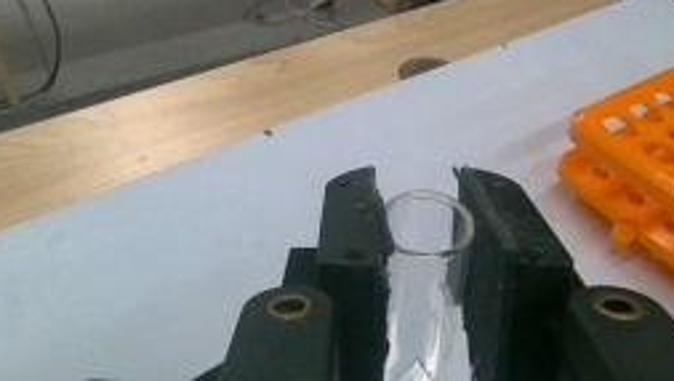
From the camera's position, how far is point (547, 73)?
1.312 ft

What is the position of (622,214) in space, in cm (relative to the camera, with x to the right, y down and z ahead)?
(13.8, 1.2, 27.4)

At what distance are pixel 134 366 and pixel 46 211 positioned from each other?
126 millimetres

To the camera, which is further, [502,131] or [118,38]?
[118,38]

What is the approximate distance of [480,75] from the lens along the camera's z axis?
39.3 centimetres

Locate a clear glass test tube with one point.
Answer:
(422, 302)

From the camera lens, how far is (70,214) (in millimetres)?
283

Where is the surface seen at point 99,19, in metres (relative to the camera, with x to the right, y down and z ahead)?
(-0.704, -0.507, 1.763)

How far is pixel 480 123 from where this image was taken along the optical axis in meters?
0.353

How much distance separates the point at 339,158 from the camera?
12.71 inches

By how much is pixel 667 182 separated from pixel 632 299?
20.9 centimetres

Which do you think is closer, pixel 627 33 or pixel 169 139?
pixel 169 139

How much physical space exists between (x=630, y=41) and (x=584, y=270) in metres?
0.252

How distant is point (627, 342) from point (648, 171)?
0.221 metres

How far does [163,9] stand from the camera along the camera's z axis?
182.8 centimetres

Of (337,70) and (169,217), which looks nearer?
(169,217)

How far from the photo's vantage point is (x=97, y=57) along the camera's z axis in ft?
5.302

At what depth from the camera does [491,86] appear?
385 mm
